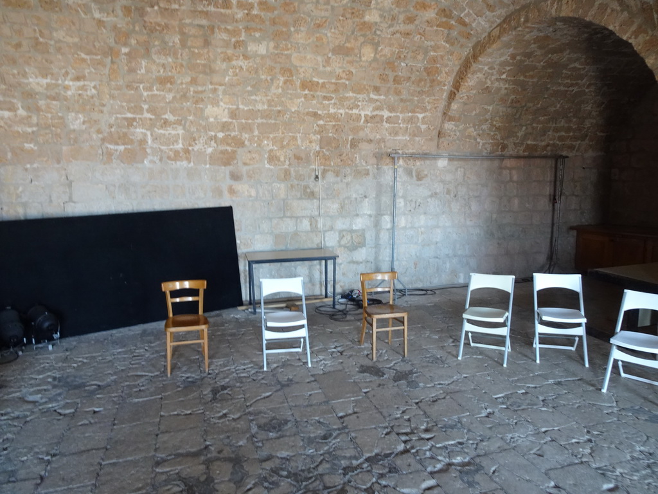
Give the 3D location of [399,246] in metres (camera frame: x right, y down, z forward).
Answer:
(1.06, -0.01, 6.84)

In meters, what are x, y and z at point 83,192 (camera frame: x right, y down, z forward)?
(-2.80, -0.63, 5.20)

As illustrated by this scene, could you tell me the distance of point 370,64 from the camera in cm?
573

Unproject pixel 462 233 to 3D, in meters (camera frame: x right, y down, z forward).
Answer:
(2.11, -0.21, 7.16)

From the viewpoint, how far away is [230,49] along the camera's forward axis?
5.16m

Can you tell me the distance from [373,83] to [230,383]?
416 cm

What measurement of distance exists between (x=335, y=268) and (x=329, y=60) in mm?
2554

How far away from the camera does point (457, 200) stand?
704 cm

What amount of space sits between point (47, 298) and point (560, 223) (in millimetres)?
7534

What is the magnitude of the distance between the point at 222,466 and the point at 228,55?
14.2 ft

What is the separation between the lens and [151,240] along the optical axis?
5336 mm

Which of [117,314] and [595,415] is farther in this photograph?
[117,314]

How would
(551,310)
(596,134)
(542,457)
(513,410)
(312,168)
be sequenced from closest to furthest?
(542,457) → (513,410) → (551,310) → (312,168) → (596,134)

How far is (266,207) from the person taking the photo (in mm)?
6082

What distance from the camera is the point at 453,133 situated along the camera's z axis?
6.75 metres

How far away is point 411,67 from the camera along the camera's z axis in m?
5.91

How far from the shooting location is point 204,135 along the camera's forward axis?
561 cm

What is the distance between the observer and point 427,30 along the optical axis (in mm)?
5562

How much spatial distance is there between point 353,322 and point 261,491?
3.05m

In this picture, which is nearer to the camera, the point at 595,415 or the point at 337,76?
the point at 595,415

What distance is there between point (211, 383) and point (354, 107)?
4018 mm

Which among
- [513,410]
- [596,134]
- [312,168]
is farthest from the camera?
[596,134]

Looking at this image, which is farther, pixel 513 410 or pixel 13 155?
pixel 13 155
